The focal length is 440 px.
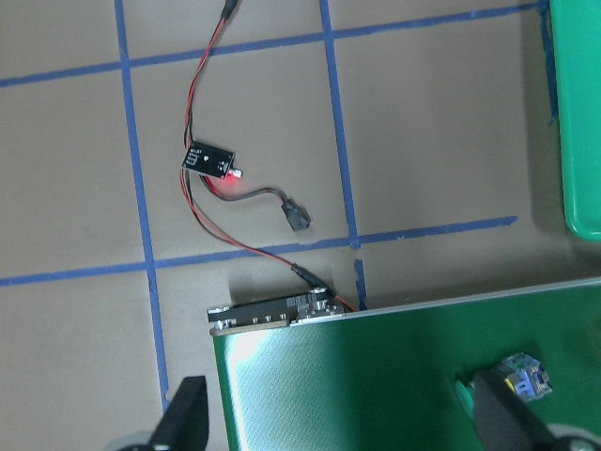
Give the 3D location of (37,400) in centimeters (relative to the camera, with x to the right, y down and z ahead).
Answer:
(-31.5, 20.6, 51.4)

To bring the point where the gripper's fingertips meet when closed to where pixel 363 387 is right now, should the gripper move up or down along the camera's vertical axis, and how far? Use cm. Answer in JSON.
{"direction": "down", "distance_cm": 9.9}

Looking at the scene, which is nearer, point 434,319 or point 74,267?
point 434,319

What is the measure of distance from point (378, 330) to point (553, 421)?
0.619 ft

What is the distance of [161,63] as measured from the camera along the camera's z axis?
50.8 centimetres

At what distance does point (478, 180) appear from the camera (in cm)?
49.4

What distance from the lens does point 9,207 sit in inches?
20.31

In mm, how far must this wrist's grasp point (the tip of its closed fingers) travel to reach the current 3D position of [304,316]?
287

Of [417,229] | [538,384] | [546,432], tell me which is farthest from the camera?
[417,229]

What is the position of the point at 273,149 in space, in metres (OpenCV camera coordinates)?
(-0.034, -0.089, 0.503)

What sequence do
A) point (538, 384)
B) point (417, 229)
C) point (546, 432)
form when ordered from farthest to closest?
point (417, 229), point (538, 384), point (546, 432)

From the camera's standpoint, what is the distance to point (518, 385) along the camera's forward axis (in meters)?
0.41

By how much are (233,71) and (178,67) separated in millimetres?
64

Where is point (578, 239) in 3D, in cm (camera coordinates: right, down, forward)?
(31.1, 1.3, 49.0)

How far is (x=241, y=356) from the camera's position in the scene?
430mm

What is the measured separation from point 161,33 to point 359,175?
11.20 inches

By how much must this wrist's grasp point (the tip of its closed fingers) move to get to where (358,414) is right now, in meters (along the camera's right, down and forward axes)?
(0.041, 0.125, 0.264)

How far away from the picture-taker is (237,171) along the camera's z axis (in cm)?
49.7

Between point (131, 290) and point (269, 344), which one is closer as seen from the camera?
point (269, 344)

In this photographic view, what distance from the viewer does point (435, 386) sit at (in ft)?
1.39

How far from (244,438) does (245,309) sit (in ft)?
0.41

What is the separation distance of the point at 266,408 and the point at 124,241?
0.25 m

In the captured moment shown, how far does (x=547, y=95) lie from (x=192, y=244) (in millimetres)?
439

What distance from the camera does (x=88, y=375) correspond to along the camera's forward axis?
0.51 metres

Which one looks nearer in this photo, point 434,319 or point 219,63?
point 434,319

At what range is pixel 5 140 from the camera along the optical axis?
1.692 ft

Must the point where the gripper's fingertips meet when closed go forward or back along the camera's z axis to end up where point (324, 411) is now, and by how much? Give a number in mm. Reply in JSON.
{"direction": "forward", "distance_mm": 266}
